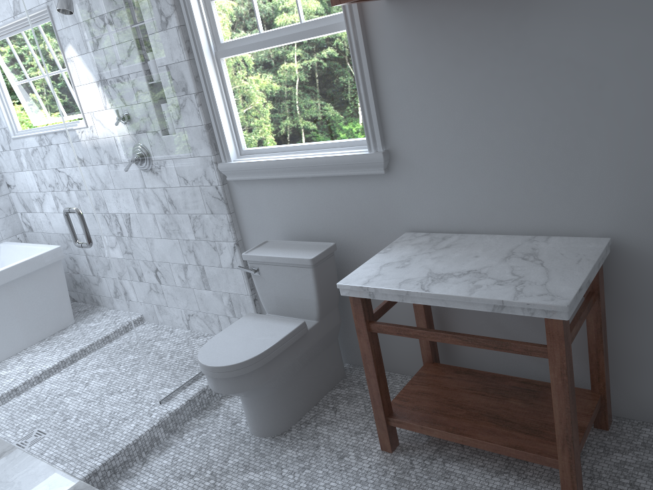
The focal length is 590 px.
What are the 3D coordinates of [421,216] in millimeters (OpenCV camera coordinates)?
(403, -123, 2514)

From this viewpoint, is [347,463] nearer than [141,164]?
Yes

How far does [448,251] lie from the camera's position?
7.40ft

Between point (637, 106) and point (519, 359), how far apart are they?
1.12m

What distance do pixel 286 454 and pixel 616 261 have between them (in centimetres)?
153

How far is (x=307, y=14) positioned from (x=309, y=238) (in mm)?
12485

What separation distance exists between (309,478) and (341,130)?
12605 mm

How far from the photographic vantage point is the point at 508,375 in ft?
8.03

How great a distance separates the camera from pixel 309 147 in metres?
2.78

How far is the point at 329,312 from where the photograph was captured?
2812 mm

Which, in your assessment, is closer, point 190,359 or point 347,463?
point 347,463

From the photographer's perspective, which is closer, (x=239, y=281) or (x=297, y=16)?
(x=239, y=281)

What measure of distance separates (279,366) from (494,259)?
1.03 m

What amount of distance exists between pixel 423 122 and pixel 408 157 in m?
0.17

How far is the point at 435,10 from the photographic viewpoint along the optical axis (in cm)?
215

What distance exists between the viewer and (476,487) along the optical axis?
2.13m

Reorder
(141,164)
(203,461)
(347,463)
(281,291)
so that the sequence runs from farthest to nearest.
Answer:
(141,164)
(281,291)
(203,461)
(347,463)

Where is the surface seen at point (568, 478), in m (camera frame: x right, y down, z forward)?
(0.79, 0.76, 1.93)

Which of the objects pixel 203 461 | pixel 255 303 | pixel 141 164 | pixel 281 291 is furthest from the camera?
pixel 141 164

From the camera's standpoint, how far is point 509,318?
2.45m

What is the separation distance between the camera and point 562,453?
1.91m

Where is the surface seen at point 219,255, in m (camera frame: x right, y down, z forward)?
(-1.02, 0.10, 5.64)

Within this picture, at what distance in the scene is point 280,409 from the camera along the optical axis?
2.65 m
